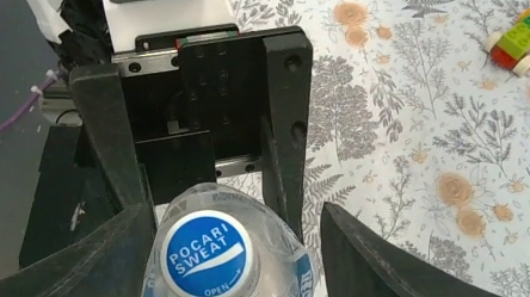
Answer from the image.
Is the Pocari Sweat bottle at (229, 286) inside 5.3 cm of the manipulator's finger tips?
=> Yes.
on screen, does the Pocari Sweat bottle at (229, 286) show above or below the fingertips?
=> Below.
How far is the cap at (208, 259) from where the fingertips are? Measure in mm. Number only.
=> 17
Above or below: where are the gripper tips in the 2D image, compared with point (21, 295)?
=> Above.
